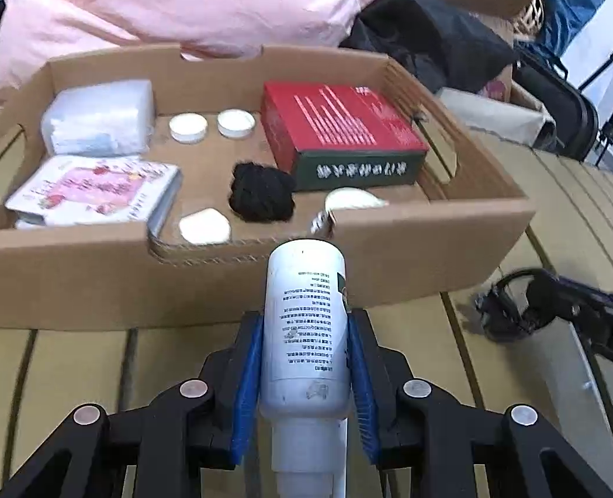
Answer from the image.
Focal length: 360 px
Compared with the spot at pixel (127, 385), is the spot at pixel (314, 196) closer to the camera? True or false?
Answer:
false
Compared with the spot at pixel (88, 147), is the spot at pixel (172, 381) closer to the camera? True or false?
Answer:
true
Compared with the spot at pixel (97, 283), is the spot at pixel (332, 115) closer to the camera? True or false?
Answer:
false
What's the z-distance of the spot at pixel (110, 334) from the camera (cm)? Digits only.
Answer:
15.8
